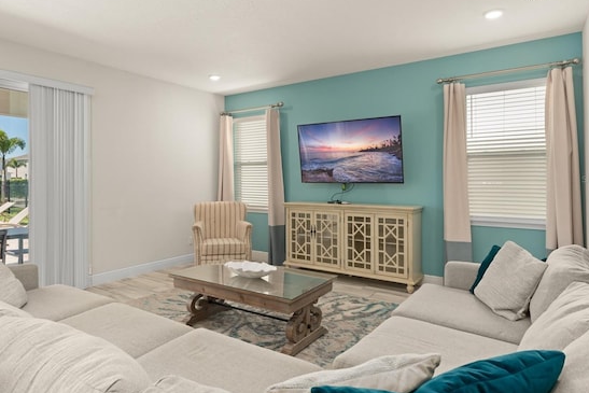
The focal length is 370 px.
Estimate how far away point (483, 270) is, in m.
2.533
